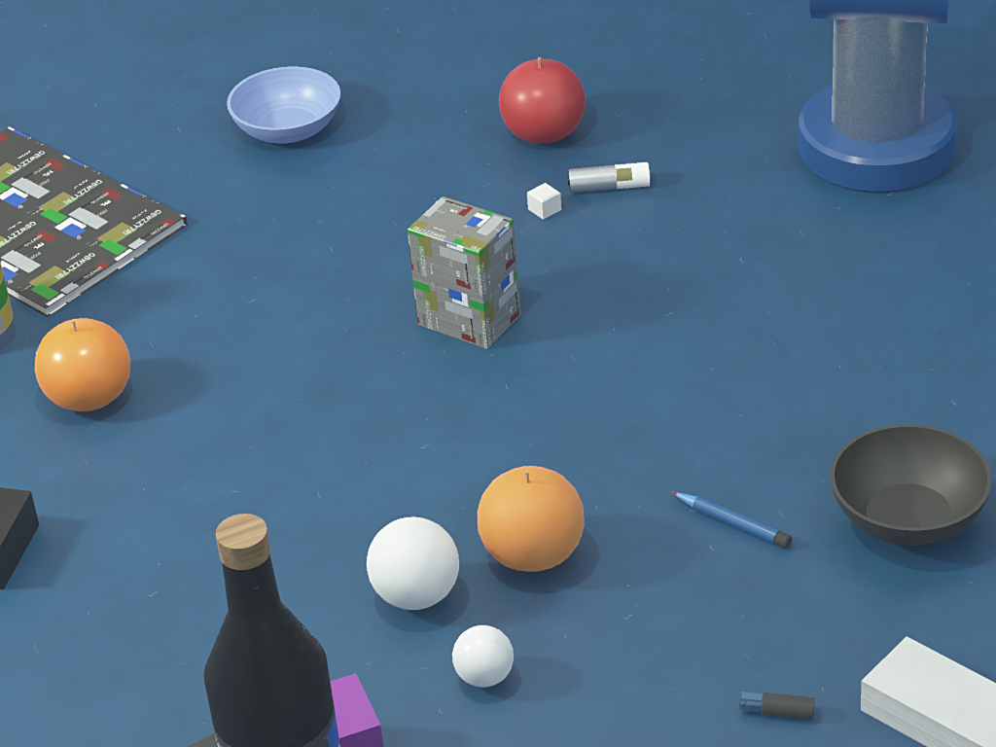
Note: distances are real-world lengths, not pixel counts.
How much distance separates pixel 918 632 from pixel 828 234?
476 millimetres

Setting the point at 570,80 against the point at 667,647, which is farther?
the point at 570,80

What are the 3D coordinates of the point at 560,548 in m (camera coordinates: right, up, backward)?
(0.045, -0.126, -1.873)

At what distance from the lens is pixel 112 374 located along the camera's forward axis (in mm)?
2052

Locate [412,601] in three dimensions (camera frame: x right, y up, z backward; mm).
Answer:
(-61, -163, -1853)

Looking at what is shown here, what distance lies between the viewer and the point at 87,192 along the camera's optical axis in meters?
2.31

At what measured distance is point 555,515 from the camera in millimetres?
1864

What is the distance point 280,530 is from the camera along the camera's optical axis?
6.433ft

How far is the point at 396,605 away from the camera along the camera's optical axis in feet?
6.12

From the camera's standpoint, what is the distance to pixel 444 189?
229.2 centimetres

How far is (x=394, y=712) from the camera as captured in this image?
1.81 m

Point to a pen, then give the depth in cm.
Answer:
(736,519), 192.2 cm

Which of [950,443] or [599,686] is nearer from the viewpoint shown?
[599,686]

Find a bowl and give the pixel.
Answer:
(284, 103)

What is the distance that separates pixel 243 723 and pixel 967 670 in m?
0.51

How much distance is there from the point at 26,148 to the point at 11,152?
14 mm

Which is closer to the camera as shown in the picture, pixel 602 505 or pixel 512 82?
pixel 602 505

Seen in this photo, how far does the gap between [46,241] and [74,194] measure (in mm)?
72

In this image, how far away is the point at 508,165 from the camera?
2.31m
